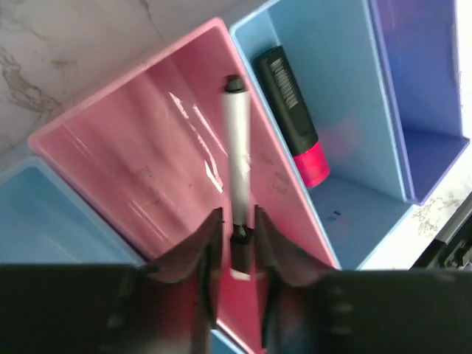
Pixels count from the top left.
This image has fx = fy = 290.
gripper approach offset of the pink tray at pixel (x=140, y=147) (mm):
40
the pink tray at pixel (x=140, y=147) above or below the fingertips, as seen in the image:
above
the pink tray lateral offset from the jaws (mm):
left 56
